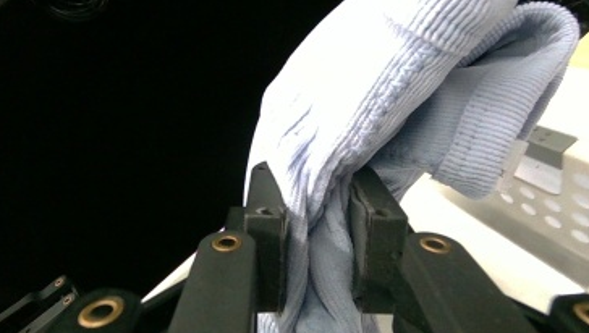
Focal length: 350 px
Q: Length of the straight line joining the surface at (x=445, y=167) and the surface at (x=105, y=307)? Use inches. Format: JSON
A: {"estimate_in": 3}
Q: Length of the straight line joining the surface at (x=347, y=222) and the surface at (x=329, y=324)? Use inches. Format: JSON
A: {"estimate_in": 1}
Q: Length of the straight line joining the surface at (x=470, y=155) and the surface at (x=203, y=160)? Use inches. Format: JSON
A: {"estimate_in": 36}
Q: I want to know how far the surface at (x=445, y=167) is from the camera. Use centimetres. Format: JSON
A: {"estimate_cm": 9}
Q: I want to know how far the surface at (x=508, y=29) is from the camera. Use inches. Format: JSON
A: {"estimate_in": 3}
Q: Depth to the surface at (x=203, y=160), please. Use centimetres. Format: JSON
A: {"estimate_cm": 95}
